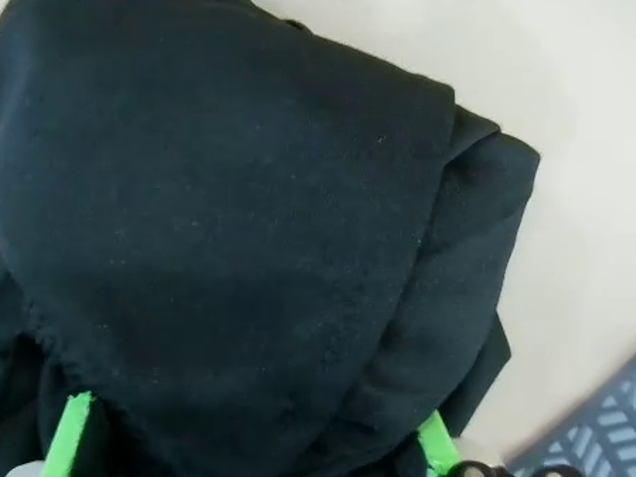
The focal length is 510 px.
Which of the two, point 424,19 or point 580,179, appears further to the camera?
point 580,179

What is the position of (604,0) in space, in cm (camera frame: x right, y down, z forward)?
(10.6, -8.8, 15.5)

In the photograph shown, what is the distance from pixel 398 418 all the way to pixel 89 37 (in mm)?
109

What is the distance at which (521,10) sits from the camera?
158 millimetres

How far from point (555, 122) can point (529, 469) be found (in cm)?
16.5

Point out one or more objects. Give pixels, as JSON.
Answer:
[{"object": "bottoms", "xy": [231, 268]}]

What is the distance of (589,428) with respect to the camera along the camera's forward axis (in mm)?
212

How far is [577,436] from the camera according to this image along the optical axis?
8.44 inches

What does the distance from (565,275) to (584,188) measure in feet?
0.12

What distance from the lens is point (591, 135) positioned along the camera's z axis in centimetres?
17.4

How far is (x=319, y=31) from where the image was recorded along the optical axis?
16.2 cm

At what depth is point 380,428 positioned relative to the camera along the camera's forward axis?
0.11 metres

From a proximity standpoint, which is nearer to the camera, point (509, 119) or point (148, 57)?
point (148, 57)

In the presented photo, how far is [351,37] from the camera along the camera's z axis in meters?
0.16

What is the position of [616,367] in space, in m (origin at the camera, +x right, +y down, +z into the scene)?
(0.146, 0.060, 0.215)

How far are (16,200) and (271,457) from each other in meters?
0.08

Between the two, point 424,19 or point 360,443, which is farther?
point 424,19

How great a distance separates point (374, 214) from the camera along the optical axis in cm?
10.1
